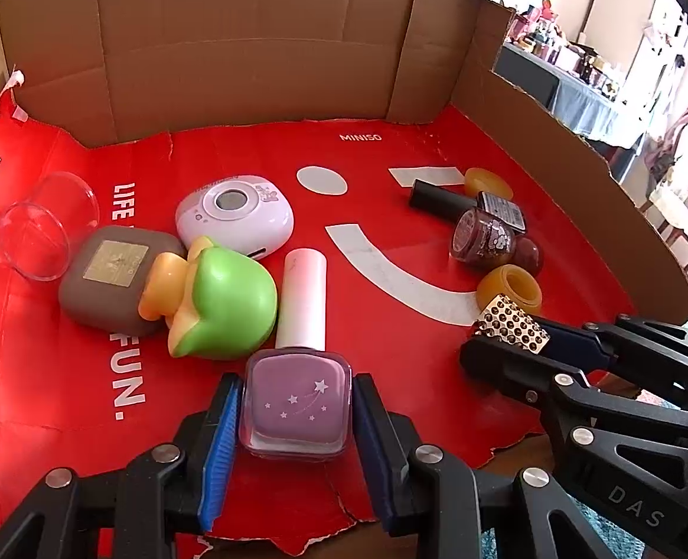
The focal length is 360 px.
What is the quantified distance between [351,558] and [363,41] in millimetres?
289

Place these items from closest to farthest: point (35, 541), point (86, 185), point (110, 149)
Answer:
point (35, 541), point (86, 185), point (110, 149)

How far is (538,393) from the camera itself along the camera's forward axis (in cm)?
11.4

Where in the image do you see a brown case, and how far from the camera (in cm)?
[113, 278], 12.0 cm

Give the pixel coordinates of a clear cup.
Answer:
(43,231)

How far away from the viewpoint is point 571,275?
0.694 feet

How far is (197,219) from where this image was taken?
14.3 centimetres

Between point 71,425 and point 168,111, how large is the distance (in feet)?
0.68

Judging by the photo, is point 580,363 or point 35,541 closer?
point 35,541

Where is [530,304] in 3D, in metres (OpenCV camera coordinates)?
(0.093, 0.011, 0.165)

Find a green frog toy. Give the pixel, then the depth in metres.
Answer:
(232, 305), 0.110 metres

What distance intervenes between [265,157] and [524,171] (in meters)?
0.19

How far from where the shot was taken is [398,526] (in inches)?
2.52

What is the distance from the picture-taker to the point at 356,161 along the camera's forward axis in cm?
24.6

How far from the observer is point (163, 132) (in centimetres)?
22.0

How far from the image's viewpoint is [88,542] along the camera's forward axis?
4.8 centimetres

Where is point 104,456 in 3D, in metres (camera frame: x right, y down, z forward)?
(-0.080, 0.061, 0.094)

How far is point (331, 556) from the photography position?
0.07 m

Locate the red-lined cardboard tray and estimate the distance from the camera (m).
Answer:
[1,387], 0.083 m

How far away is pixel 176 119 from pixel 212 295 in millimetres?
179

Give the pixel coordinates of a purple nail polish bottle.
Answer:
(297,401)

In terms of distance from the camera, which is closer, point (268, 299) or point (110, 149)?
point (268, 299)
